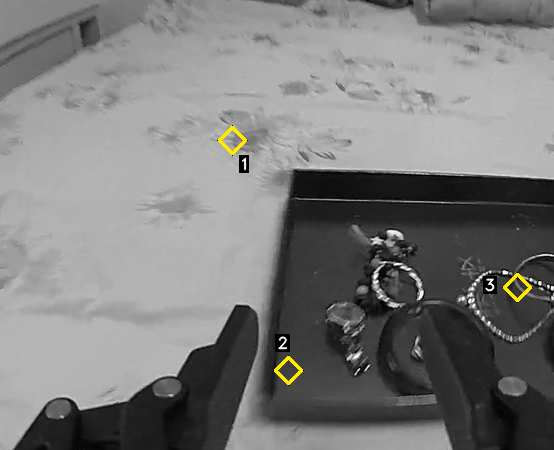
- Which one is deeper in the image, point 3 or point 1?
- Point 1.
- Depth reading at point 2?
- 23.5cm.
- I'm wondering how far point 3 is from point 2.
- 18.9cm.
